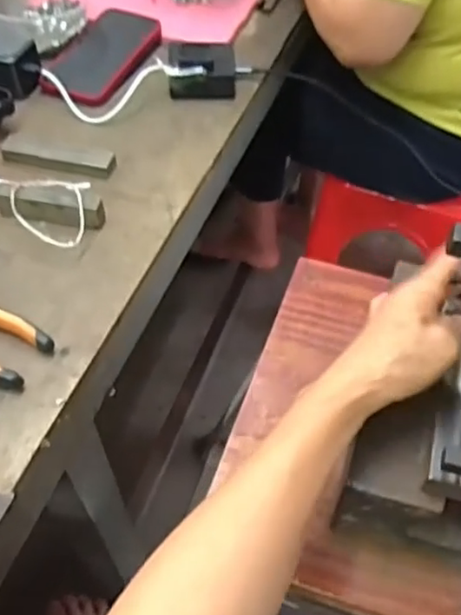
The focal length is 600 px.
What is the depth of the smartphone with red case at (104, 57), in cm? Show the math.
Endpoints: (72, 100), (155, 19)
True span ≈ 13.7 cm
Span in the image = √((155 − 72)² + (100 − 19)²) = 116 px
Depth = focal length × true span ÷ span in the image = 600 × 13.7 ÷ 116 = 70.9 cm
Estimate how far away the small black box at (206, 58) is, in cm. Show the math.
Endpoints: (168, 62), (235, 62)
True span ≈ 7.8 cm
Span in the image = 235 − 168 = 67 px
Depth = focal length × true span ÷ span in the image = 600 × 7.8 ÷ 67 = 69.9 cm
